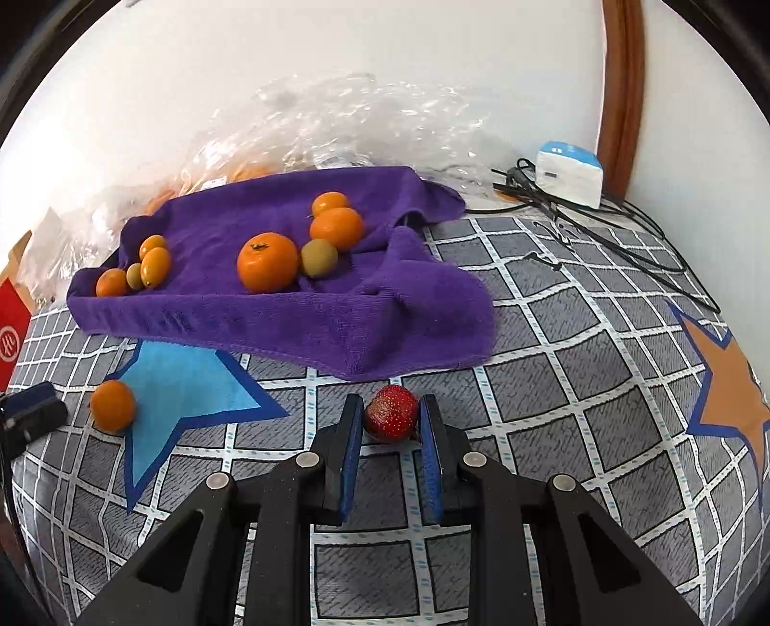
Prompt: Reading this photo left to right like a line of text, which comes first, the big mandarin located at (x=268, y=259) or the red fruit located at (x=391, y=411)?
Response: the big mandarin

Prompt: If the robot kept only the right half of the image, would the big mandarin located at (x=268, y=259) still be visible?
Response: no

Prompt: In a camera coordinate system whose z axis points into the scene, would the red fruit located at (x=391, y=411) sit at a lower z than the big mandarin located at (x=268, y=259)?
Response: yes

Prompt: With y measured upward from the image's bottom edge, which of the big mandarin located at (x=268, y=259) or the red fruit located at (x=391, y=411) comes first when sorting by y descending?
Response: the big mandarin

Prompt: In a left-to-right mirrored copy of this picture, which half holds the part of the grey checked cover located at (x=589, y=385): left or right?
Response: left

Prompt: Would a student be correct in claiming the camera is closer to the big mandarin located at (x=268, y=259) than to the red fruit located at (x=391, y=411)?
Response: no

